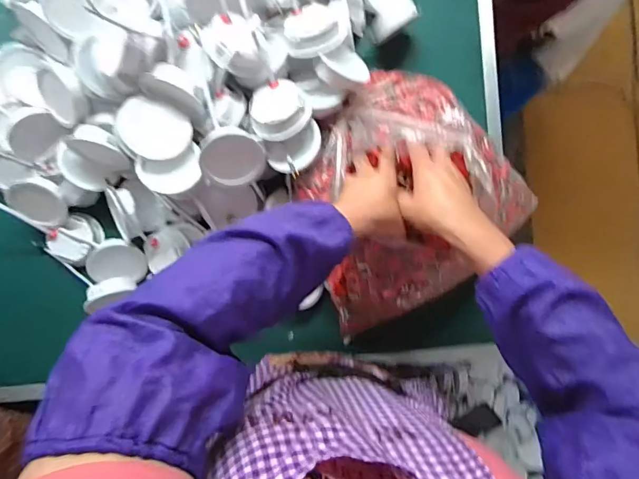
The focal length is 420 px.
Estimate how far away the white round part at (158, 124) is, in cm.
46.3
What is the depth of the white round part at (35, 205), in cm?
53.8
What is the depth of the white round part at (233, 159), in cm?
48.2
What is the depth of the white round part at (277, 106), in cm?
47.1
